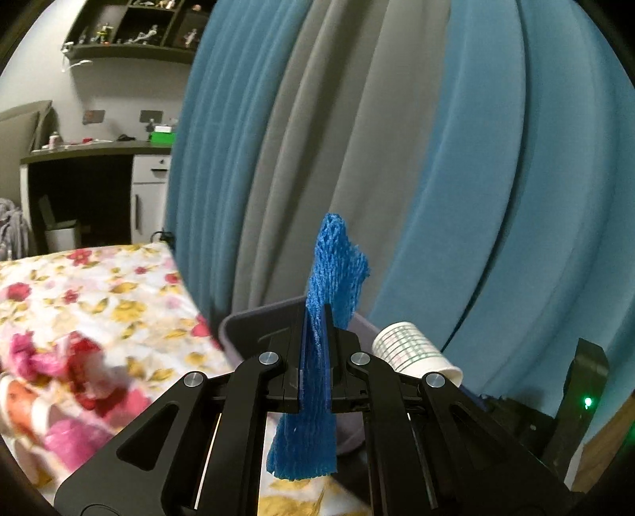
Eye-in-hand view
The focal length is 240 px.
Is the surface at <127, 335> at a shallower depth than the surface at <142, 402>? Nope
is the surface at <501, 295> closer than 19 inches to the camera Yep
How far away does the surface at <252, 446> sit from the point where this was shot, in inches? About 1.7 inches
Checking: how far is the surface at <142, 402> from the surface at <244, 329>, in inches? About 7.3 inches
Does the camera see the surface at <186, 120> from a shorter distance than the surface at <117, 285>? Nope
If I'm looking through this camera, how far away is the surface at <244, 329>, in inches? About 13.0 inches
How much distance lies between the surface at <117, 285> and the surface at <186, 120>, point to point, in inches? About 33.9 inches
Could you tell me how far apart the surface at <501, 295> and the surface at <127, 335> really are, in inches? About 19.9 inches
